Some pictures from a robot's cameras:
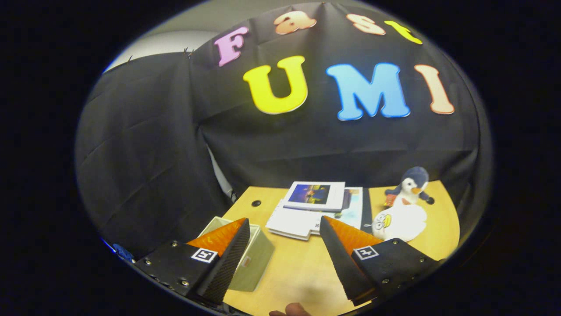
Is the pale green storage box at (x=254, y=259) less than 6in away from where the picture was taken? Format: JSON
{"estimate": false}
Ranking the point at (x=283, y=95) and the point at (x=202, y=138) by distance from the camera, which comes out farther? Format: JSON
{"estimate": "point at (x=202, y=138)"}
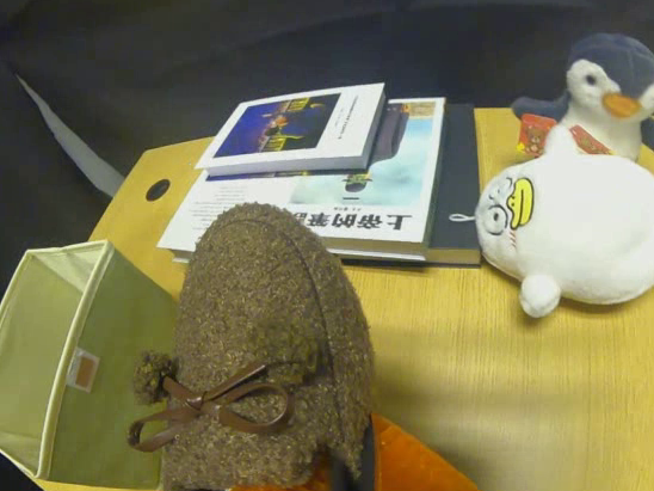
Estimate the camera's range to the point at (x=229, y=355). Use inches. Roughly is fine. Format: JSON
{"estimate_in": 5}
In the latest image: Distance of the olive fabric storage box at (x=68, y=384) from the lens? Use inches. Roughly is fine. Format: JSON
{"estimate_in": 11}
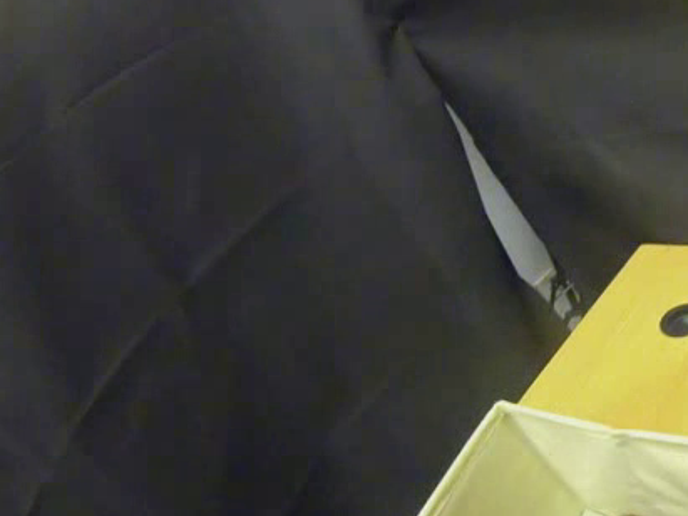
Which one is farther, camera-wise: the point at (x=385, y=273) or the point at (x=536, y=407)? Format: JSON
{"estimate": "point at (x=385, y=273)"}
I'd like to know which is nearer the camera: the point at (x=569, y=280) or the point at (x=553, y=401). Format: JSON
{"estimate": "point at (x=553, y=401)"}
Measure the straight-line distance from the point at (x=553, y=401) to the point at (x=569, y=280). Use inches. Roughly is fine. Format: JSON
{"estimate_in": 20}
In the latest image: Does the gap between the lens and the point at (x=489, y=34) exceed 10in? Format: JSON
{"estimate": true}
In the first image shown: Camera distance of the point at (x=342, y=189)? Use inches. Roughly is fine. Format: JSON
{"estimate_in": 21}
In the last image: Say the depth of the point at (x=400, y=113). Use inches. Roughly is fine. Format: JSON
{"estimate_in": 37}
